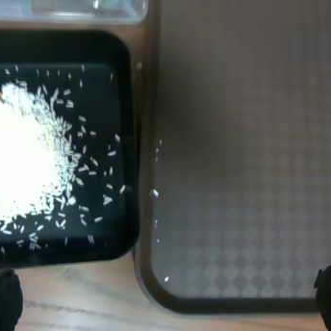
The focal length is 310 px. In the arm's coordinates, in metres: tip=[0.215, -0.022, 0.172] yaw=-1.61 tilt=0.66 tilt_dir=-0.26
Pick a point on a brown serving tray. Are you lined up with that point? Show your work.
Brown serving tray: pixel (280, 288)
Spot straight below the gripper: (130, 251)
Gap right in the image ≈ 0.138 m
Gap up in the image ≈ -0.033 m
Image right, in the arm's axes = (cos(yaw), sin(yaw)) = (cos(-1.61), sin(-1.61)) = (-0.039, -0.999)
Image up, in the arm's axes = (-sin(yaw), cos(yaw)) = (0.999, -0.039)
Move = gap right × image right + gap up × image up = 0.138 × (-0.039, -0.999) + (-0.033) × (0.999, -0.039) = (-0.038, -0.137) m
Goal = tip + move = (0.215, -0.022) + (-0.038, -0.137) = (0.177, -0.159) m
Distance to move = √((-0.038)² + (-0.137)²) = 0.142 m
Lined up (within 0.02 m)? 0.142 ≥ 0.02, so no
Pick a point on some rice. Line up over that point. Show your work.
Rice: pixel (0, 159)
Spot straight below the gripper: (130, 251)
Gap right in the image ≈ -0.112 m
Gap up in the image ≈ 0.076 m
Image right, in the arm's axes = (cos(yaw), sin(yaw)) = (cos(-1.61), sin(-1.61)) = (-0.039, -0.999)
Image up, in the arm's axes = (-sin(yaw), cos(yaw)) = (0.999, -0.039)
Move = gap right × image right + gap up × image up = -0.112 × (-0.039, -0.999) + 0.076 × (0.999, -0.039) = (0.080, 0.109) m
Goal = tip + move = (0.215, -0.022) + (0.080, 0.109) = (0.295, 0.087) m
Distance to move = √(0.080² + 0.109²) = 0.135 m
Lined up before moving (within 0.02 m)? 0.135 ≥ 0.02, so no
